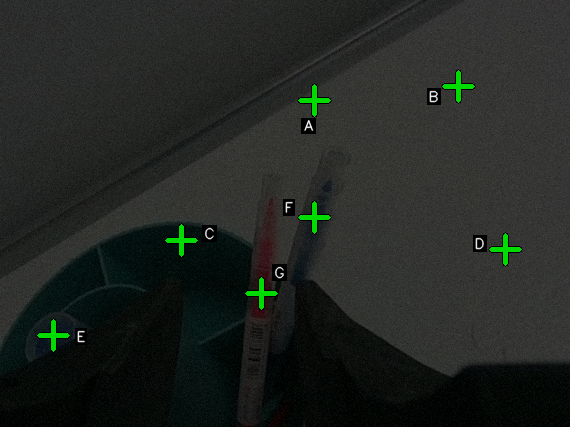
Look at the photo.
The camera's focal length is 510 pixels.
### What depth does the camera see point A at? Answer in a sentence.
Along the camera's viewing axis, point A is 38.7 cm out.

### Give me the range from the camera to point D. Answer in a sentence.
From the viewpoint of this photo, point D is 28.3 cm away.

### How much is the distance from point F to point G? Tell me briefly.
Point F and point G are 4.4 cm apart.

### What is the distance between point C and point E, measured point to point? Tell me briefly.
Straight-line distance, point C to point E: 10.2 cm.

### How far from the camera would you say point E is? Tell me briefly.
Point E lies at roughly 14.3 cm from the camera.

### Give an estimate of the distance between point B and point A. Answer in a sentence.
The real-world distance between point B and point A is approximately 10.1 cm.

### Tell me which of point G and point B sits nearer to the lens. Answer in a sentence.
In the comparison between point G and point B, the closer to the camera is point G.

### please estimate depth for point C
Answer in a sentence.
Relative to the camera, point C sits at a depth of 24.2 cm.

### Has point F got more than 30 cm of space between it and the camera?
No

